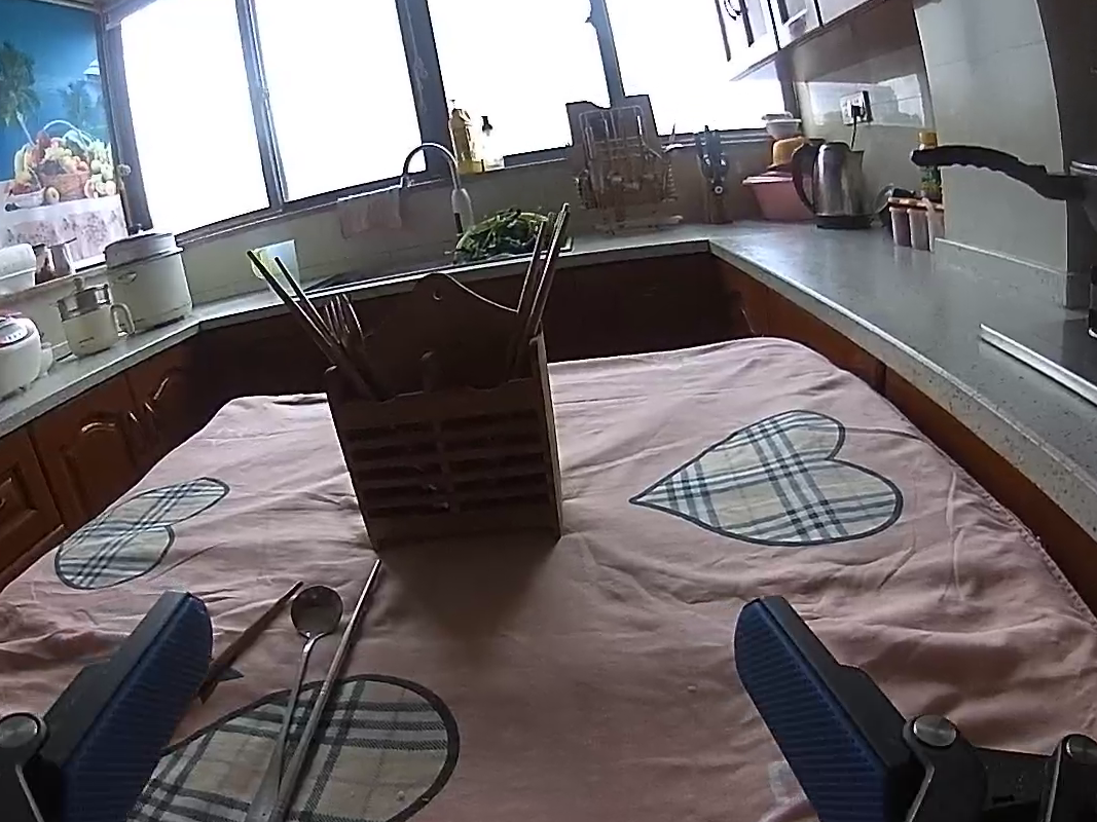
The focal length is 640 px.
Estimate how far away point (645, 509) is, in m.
0.442
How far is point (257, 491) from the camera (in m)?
0.586
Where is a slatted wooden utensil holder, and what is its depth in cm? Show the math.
Position in the image: (458, 457)
Edge pixels: (347, 465), (554, 434)
Size in pixels = √((554 − 347)² + (465 − 434)²) = 209 px
Actual size ≈ 14.4 cm
Distance = focal length × actual size ÷ size in pixels = 640 × 14.4 ÷ 209 = 44.1 cm
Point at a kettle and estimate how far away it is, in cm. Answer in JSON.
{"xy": [841, 202], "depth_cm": 131.3}
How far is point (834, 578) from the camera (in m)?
0.307
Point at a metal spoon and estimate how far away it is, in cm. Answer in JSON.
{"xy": [315, 610], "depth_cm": 38.1}
